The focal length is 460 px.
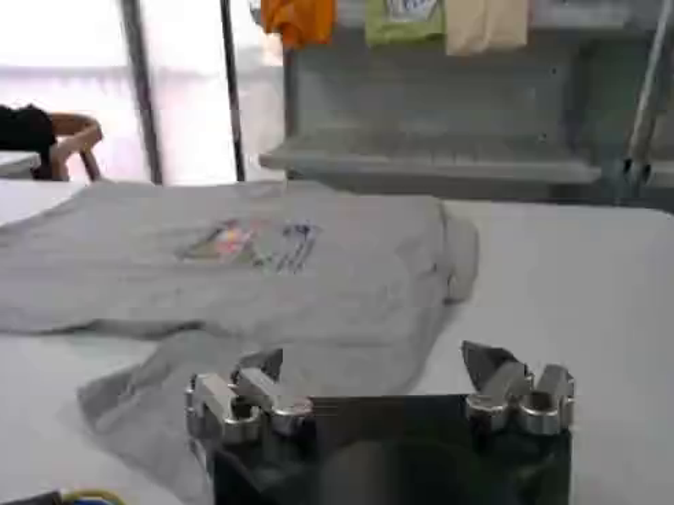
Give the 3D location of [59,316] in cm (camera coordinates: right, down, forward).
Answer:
(-23.1, 5.4, 39.2)

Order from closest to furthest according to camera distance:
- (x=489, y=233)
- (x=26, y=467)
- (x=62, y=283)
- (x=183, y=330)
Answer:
(x=26, y=467)
(x=183, y=330)
(x=62, y=283)
(x=489, y=233)

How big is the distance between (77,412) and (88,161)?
5.357ft

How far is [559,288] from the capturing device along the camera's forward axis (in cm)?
42.4

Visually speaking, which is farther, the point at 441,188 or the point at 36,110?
the point at 36,110

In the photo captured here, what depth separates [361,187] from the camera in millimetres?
1596

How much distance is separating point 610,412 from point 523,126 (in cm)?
135.0

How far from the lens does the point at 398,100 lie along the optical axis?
58.81 inches

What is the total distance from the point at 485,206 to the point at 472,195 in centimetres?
90.3

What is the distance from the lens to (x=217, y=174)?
77.99 inches

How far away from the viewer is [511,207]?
65.2cm

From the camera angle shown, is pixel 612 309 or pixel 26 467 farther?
pixel 612 309

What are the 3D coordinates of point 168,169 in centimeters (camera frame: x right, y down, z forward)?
(-73.0, -36.0, 202.7)

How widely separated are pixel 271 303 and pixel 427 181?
121.4 centimetres

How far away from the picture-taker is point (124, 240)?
54.8 centimetres

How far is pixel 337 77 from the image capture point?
1.506 metres

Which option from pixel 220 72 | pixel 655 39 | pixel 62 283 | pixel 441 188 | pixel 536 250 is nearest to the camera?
pixel 62 283

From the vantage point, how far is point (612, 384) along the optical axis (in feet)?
0.977

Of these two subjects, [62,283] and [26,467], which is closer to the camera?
[26,467]

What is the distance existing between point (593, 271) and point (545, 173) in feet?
2.524

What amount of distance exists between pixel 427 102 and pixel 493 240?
3.479ft

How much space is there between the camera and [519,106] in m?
1.426

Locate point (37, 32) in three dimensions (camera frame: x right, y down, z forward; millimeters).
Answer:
(-1218, -898, 1935)
